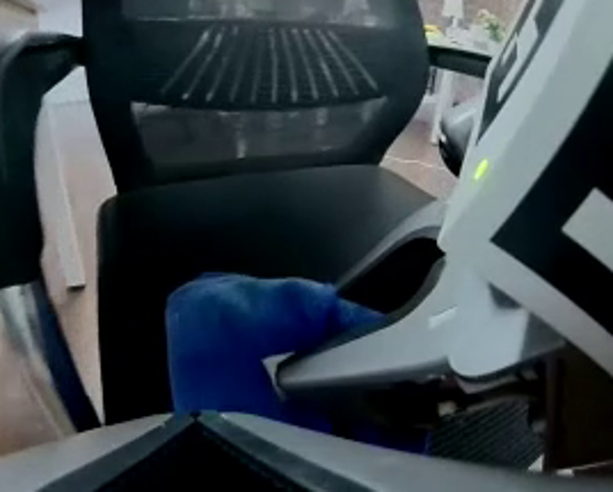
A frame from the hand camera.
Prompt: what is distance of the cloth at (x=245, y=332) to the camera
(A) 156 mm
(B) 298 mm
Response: A

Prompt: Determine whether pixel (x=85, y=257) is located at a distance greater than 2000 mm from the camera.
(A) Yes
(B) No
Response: B

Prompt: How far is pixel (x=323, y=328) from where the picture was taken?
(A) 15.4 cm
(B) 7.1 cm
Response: A

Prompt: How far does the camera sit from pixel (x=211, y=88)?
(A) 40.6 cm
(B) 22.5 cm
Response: A

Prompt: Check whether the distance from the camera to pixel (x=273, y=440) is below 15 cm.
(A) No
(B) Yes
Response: B

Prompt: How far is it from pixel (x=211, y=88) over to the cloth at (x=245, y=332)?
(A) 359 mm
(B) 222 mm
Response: A

